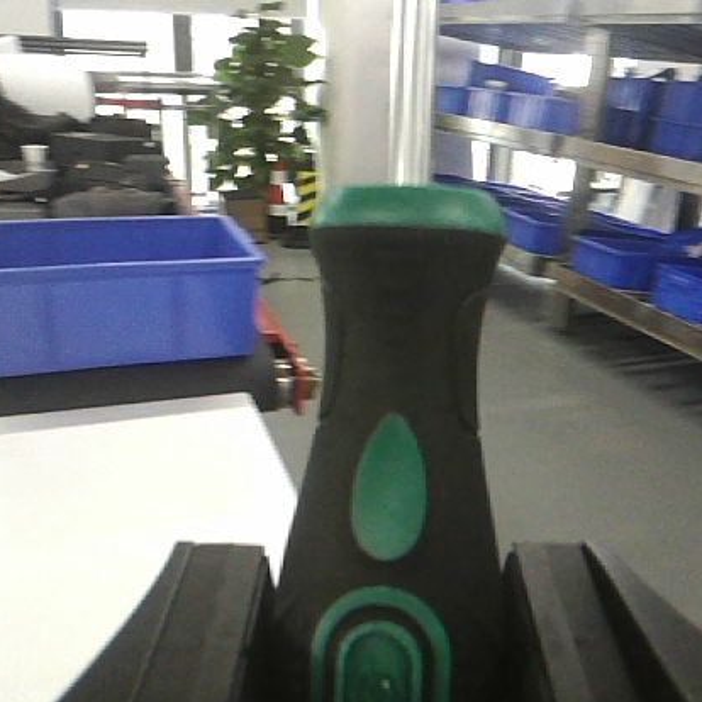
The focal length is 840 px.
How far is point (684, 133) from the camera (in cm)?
342.8
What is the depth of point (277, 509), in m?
1.041
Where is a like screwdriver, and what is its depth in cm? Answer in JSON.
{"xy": [399, 375], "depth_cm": 10.5}
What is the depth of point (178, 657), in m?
0.086
